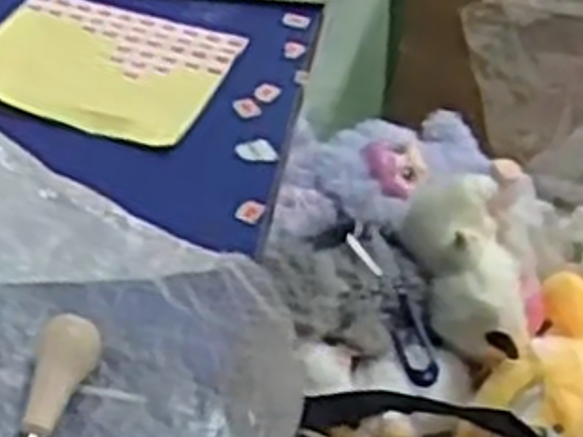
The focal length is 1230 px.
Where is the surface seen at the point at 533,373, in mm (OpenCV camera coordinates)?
(160, 103, 838)

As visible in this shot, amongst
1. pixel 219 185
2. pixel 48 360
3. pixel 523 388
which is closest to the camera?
pixel 48 360

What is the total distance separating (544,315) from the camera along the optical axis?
0.876 m

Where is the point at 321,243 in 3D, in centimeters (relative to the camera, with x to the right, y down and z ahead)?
(2.2, 1.9, 90.6)

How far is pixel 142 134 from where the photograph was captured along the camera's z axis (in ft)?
1.814

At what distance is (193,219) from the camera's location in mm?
517

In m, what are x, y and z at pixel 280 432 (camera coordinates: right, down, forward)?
(-0.004, 0.074, 0.427)

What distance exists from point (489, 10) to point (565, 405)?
34.1cm

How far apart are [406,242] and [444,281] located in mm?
46

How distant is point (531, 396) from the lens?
0.831 m

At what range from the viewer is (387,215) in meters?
0.909

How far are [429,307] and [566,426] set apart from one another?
0.391ft

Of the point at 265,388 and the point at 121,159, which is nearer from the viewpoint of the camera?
the point at 265,388

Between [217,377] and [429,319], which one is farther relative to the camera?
[429,319]

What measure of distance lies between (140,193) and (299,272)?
33.5cm

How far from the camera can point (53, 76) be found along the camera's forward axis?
22.51 inches

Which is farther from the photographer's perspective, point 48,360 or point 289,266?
point 289,266

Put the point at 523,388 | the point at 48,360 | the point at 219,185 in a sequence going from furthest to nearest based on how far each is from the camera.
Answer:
the point at 523,388, the point at 219,185, the point at 48,360

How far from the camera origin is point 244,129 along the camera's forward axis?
0.564m

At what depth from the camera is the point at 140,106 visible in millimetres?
562

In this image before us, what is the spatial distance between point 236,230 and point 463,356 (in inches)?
15.56

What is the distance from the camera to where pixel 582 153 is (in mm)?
888

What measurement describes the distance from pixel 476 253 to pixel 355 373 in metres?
0.116
